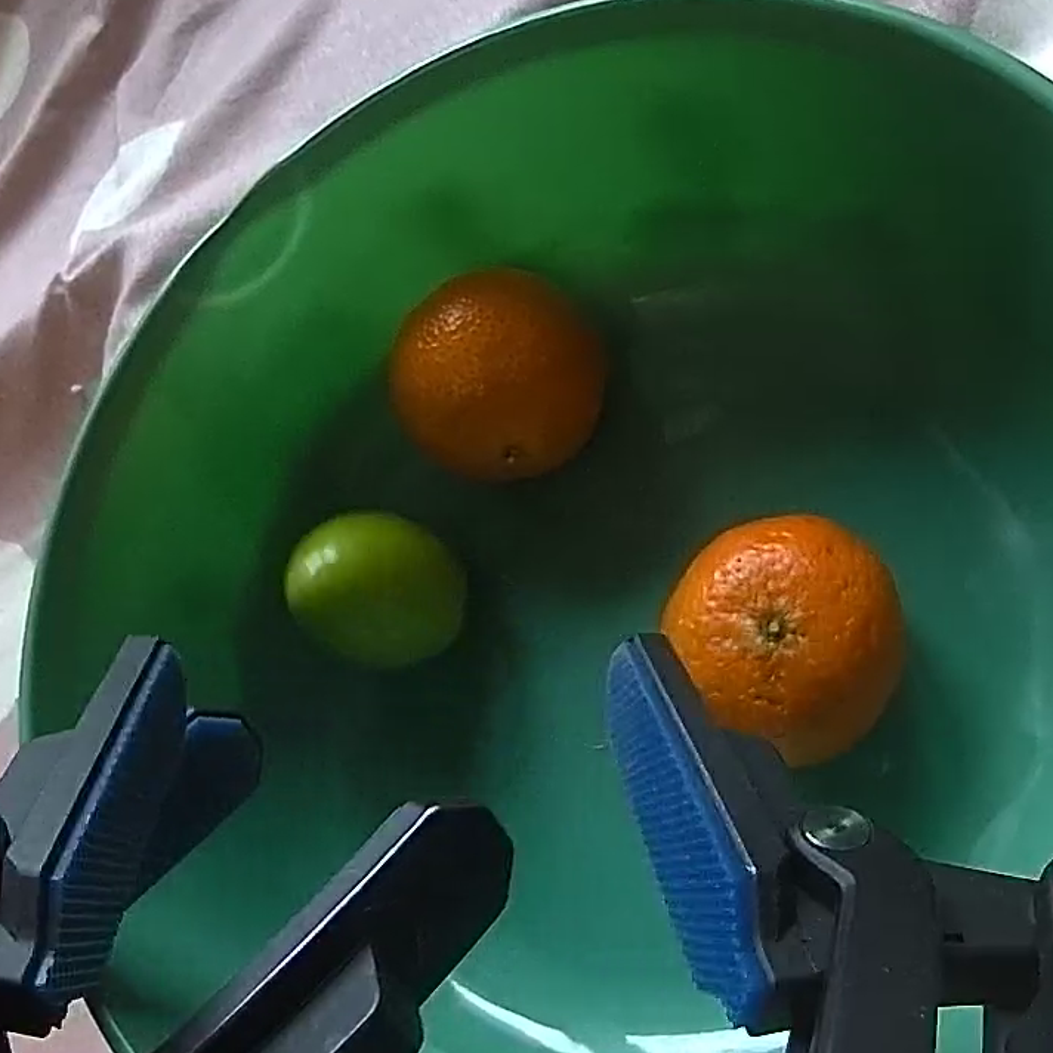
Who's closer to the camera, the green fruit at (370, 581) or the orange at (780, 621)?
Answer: the orange
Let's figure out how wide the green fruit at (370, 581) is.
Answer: 38 millimeters
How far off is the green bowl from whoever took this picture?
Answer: 162 millimeters
